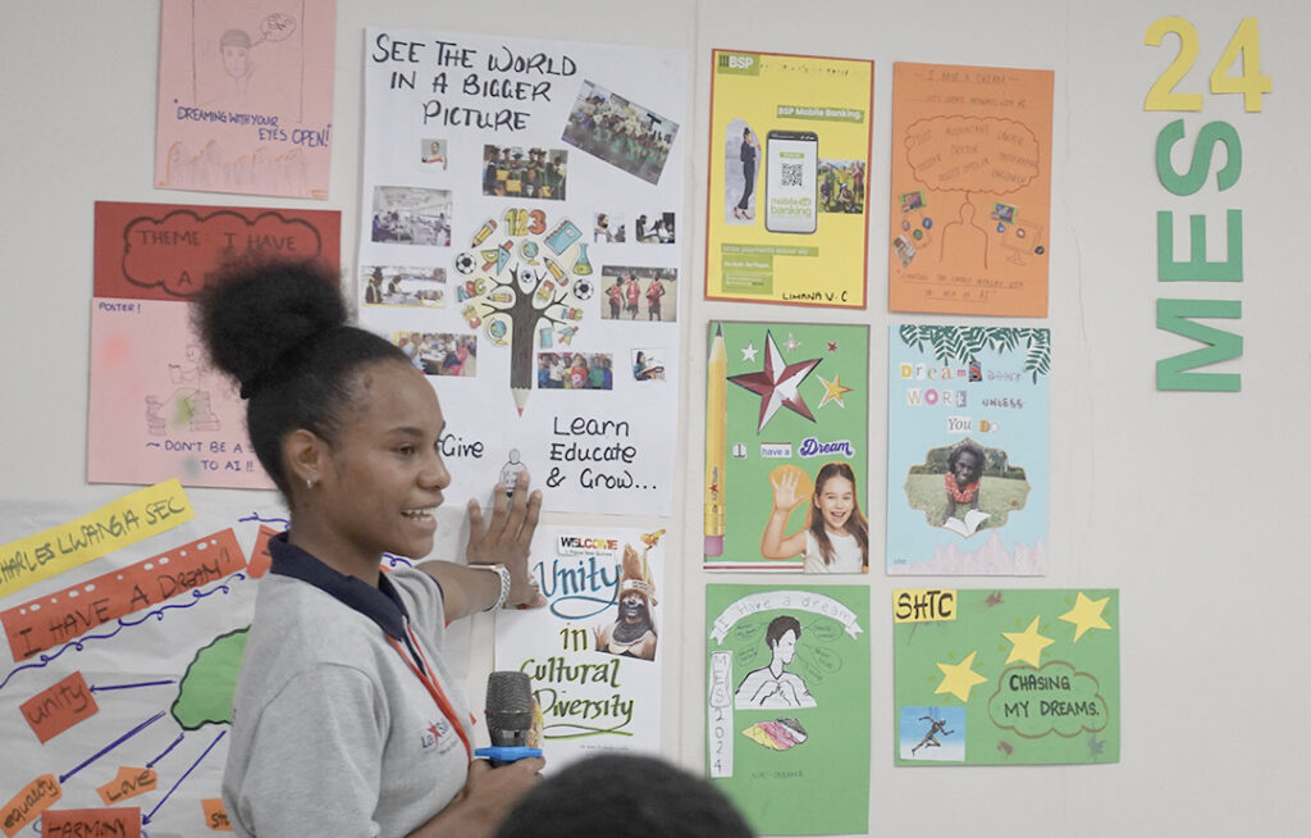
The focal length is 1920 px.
(1) Tell me the distance from the camera to the photo of girl waving at pixel (x=823, y=520).
Solution: 3.11 m.
(2) What's the camera depth reading for point (x=1042, y=646)?
Solution: 3.15 m.
(3) What depth would a depth sensor at the camera report for the portrait of man with headdress at pixel (x=634, y=607)?
Solution: 3.06 m.
(4) What's the range from the camera to the photo of students in uniform at pixel (x=620, y=132)?
Solution: 3.07 m.
(5) What is the depth value of the photo of child reading book at pixel (x=967, y=488)?
Solution: 3.14 m.
(6) Work out how far point (x=921, y=268) is from the camera's viewpoint.
Solution: 3.14 m.
(7) From the camera, how far is point (x=691, y=506)?
Solution: 3.08 m.
